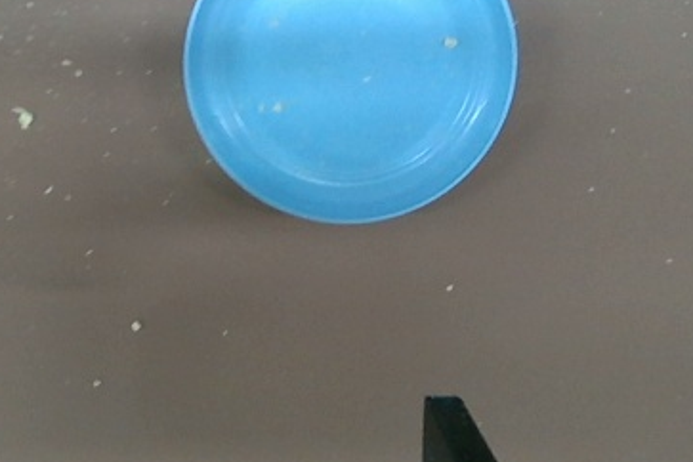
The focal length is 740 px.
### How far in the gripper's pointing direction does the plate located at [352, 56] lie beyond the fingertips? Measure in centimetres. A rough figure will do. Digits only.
30

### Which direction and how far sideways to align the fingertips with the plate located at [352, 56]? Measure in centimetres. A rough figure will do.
7 to the right

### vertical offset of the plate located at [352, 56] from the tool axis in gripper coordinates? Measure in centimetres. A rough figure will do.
8 up

